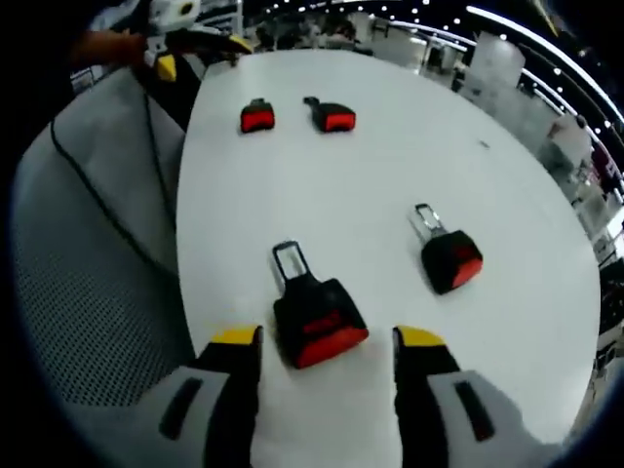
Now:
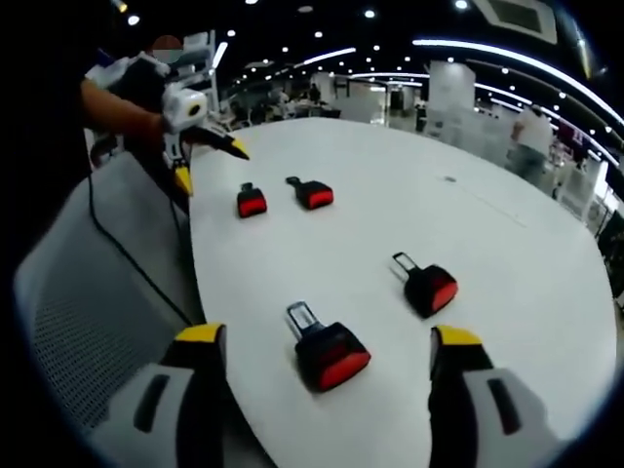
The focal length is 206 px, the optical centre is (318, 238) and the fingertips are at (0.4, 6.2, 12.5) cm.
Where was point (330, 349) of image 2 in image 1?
[318, 316]
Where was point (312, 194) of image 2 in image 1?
[330, 115]
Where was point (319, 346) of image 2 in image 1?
[305, 309]
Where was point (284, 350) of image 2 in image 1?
[260, 303]
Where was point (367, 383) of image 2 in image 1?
[356, 365]
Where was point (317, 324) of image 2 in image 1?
[308, 275]
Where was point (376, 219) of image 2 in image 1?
[401, 160]
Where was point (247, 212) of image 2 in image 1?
[250, 126]
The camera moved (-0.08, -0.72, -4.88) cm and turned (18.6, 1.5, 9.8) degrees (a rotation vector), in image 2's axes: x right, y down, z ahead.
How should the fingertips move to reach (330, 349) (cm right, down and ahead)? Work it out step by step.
Match in image 1: (318, 316)
Lens distortion: too large to triangulate
Estimated depth: about 13.9 cm
Right of the camera: about 0.9 cm
Down from the camera: about 8.3 cm
Offset = (right, down, depth) - fingertips = (0.9, 8.3, 13.9) - (0.4, 6.2, 12.5) = (0.5, 2.1, 1.4) cm
Is that point where the fingertips would close? no
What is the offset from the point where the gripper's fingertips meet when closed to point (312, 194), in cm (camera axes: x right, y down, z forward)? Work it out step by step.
Match in image 1: (330, 115)
Lens distortion: too large to triangulate
Estimated depth: about 33.2 cm
Right of the camera: about -1.1 cm
Down from the camera: about -7.2 cm
Offset = (right, down, depth) - fingertips = (-1.1, -7.2, 33.2) - (0.4, 6.2, 12.5) = (-1.5, -13.4, 20.7) cm
Is that point where the fingertips would close? no
